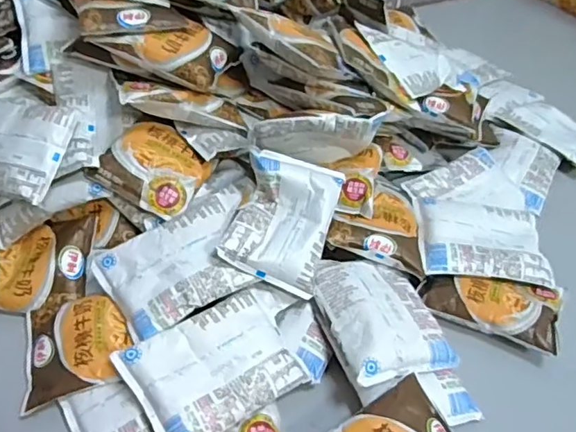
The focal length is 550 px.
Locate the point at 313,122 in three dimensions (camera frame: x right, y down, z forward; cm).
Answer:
(2.2, -8.2, 48.2)

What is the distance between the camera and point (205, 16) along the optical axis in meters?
0.572

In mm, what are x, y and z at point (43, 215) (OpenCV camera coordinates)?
(-231, 0, 514)

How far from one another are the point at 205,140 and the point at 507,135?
1.267 feet

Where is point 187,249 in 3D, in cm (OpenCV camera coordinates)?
(-8.6, 2.9, 46.6)

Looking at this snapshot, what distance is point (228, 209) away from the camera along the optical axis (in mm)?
501

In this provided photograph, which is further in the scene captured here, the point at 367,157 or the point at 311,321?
the point at 367,157

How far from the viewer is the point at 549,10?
106.3 cm

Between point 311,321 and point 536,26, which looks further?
point 536,26

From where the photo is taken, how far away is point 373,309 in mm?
451

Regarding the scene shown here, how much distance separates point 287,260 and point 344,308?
0.206 feet

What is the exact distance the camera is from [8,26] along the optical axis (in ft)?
1.896

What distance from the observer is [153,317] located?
1.444 ft

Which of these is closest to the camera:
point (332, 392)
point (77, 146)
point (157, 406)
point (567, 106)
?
point (157, 406)

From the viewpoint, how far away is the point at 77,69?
1.833 feet

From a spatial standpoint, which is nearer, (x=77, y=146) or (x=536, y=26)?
(x=77, y=146)

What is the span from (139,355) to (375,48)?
36.6 cm

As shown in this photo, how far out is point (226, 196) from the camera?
516 millimetres

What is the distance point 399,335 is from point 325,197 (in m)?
0.134

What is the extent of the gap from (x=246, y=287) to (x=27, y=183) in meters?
0.211

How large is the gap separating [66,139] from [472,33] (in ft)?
3.195

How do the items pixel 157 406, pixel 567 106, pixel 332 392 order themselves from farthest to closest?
pixel 567 106
pixel 332 392
pixel 157 406

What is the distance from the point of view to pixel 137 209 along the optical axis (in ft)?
1.683
